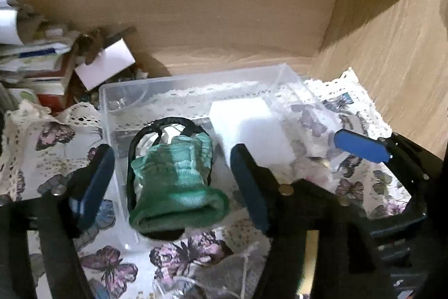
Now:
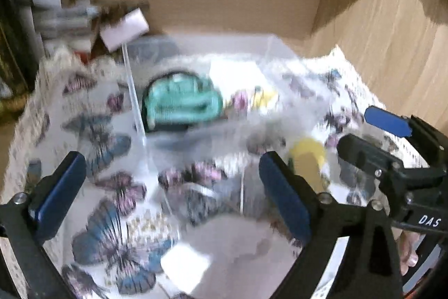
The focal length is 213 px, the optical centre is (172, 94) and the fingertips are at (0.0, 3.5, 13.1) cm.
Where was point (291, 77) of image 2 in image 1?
[301, 108]
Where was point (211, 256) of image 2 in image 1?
out of view
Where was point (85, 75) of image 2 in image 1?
[60, 125]
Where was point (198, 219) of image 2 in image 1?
out of view
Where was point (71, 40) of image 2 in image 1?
[39, 85]
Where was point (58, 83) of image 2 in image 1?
[30, 135]
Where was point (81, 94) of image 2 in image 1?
[57, 148]
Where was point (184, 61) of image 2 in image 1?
[179, 95]
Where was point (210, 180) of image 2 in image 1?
[209, 257]
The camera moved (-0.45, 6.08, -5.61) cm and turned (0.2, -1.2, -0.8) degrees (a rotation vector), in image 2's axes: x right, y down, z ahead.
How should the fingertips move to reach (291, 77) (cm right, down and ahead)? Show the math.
Same point in image 1: (301, 108)
Lens distortion: too large to triangulate
Estimated depth ≈ 30.5 cm
Right of the camera ≈ 19.1 cm
Down from the camera ≈ -2.7 cm
Offset = (right, down, depth) - fingertips = (19.1, -2.7, 30.5) - (0.0, 3.5, 13.1) = (19.1, -6.2, 17.4) cm
Is that point where the fingertips would close? no
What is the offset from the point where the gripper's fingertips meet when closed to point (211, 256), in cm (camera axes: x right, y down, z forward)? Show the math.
Same point in image 1: out of view, so can't triangulate
Estimated depth ≈ 13.4 cm
Right of the camera ≈ 3.1 cm
Down from the camera ≈ 13.2 cm
Offset = (right, down, depth) - fingertips = (3.1, 13.2, 13.4) - (0.0, 3.5, 13.1) = (3.1, 9.7, 0.3) cm
Is that point where the fingertips would close? no
